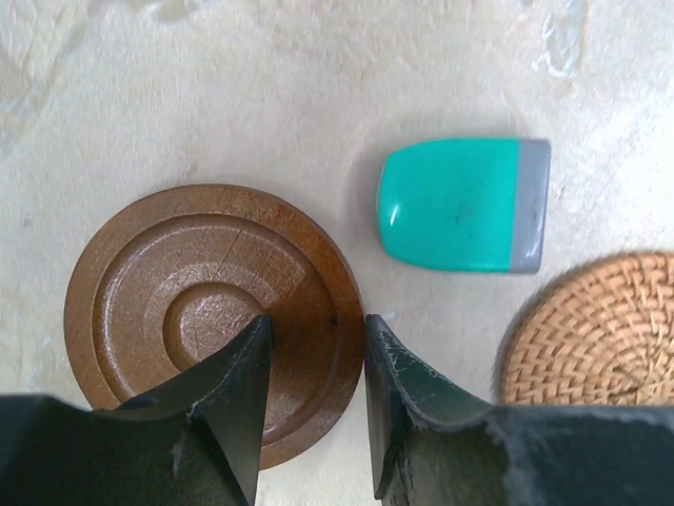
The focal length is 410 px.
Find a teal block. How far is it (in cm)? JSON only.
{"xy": [464, 206], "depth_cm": 12.9}
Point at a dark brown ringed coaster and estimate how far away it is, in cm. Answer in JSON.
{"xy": [178, 295], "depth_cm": 14.4}
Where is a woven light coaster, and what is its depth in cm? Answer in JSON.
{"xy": [600, 332], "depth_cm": 15.2}
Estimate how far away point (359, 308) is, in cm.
14.4
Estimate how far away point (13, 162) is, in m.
0.148
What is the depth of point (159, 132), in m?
0.145
